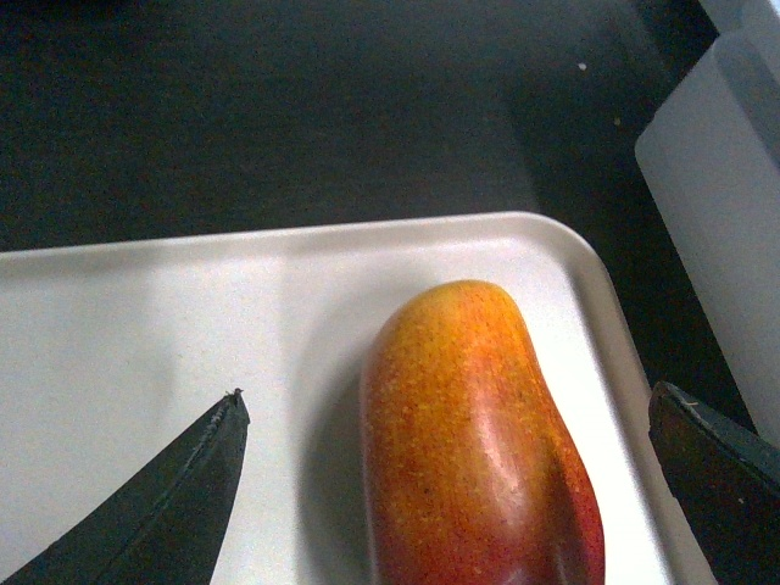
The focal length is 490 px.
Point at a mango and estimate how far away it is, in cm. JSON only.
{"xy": [475, 440], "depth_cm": 11.4}
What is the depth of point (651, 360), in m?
0.185
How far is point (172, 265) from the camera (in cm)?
18.2
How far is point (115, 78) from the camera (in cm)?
22.4
